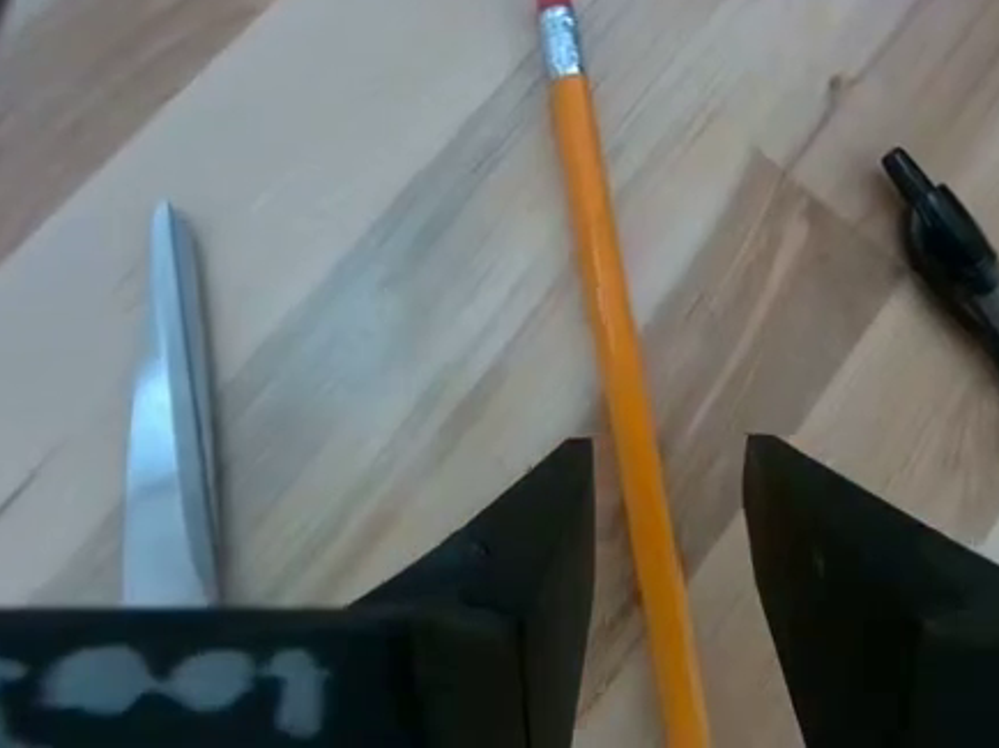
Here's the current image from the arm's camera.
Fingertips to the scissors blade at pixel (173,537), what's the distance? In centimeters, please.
8.2 centimeters
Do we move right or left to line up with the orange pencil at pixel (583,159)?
left
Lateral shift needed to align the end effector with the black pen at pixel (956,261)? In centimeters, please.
5.7 centimeters to the right
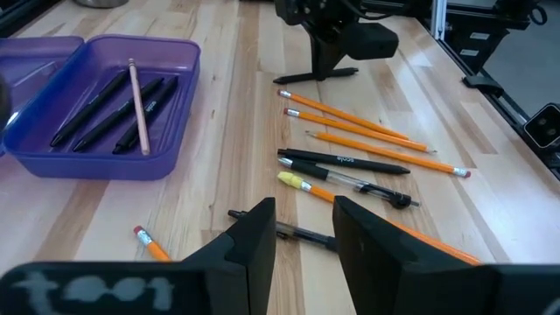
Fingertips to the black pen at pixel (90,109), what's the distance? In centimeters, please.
30.5 centimeters
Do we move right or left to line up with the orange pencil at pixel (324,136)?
right
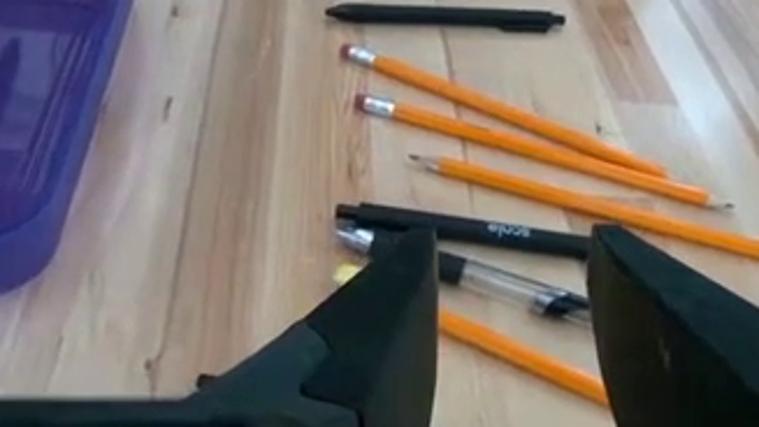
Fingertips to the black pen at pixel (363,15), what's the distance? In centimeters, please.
32.8 centimeters
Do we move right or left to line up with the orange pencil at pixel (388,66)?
left
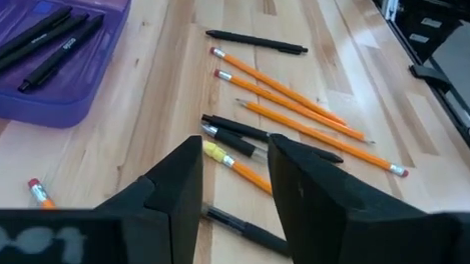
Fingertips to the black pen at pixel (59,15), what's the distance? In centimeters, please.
31.8 centimeters
